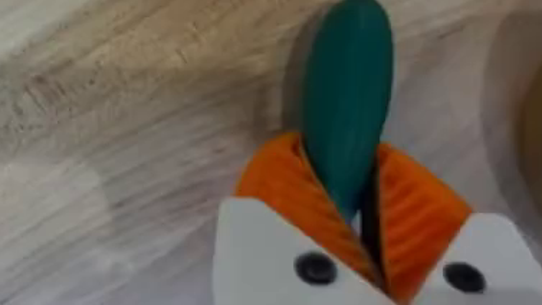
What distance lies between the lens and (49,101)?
0.177 metres

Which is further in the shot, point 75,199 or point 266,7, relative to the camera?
point 266,7

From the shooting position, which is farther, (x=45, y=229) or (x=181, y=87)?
(x=181, y=87)

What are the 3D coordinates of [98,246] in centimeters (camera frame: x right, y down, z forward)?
(-6.0, 3.3, 17.7)

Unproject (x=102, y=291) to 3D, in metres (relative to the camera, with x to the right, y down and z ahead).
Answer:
(-0.058, 0.048, 0.176)

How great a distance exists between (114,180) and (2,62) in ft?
0.186

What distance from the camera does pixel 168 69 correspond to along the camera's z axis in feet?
0.630

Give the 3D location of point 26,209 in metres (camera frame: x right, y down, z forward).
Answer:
(-0.084, 0.020, 0.171)

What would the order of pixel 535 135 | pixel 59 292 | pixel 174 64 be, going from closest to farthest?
pixel 59 292 < pixel 174 64 < pixel 535 135

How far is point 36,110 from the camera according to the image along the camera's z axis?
0.574 ft

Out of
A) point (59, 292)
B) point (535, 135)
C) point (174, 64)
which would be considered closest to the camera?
point (59, 292)

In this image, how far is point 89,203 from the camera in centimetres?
17.8

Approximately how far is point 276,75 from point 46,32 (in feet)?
0.286

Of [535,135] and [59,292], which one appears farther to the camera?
[535,135]

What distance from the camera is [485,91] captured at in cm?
23.7

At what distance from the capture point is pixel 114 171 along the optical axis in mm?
182

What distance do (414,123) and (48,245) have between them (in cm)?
15.1

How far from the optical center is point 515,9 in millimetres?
246

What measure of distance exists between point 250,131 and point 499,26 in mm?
123

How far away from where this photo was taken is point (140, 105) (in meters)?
0.187

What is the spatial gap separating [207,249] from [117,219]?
0.114 feet

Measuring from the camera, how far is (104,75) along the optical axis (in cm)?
18.4

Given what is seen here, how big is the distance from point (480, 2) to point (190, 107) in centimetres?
13.7
